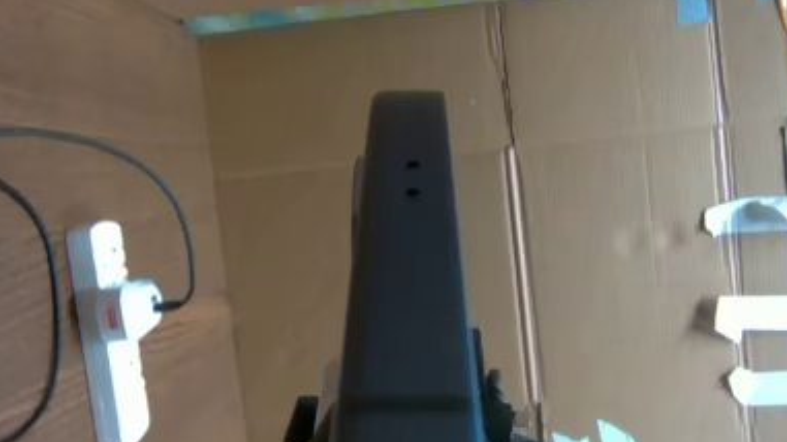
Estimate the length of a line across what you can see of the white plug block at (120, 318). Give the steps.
Actual size ≈ 20.3 cm
Endpoints: (106, 221), (138, 437)
Apparent size = √((138 − 106)² + (437 − 221)²) = 218 px
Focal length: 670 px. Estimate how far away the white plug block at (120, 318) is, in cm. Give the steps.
Depth = focal length × actual size / apparent size = 670 × 20.3 / 218 = 62.4 cm
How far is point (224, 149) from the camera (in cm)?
98.5
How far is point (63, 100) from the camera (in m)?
0.611
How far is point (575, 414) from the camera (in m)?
0.970
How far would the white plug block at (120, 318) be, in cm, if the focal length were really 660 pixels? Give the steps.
Depth = focal length × actual size / apparent size = 660 × 20.3 / 218 = 61.5 cm
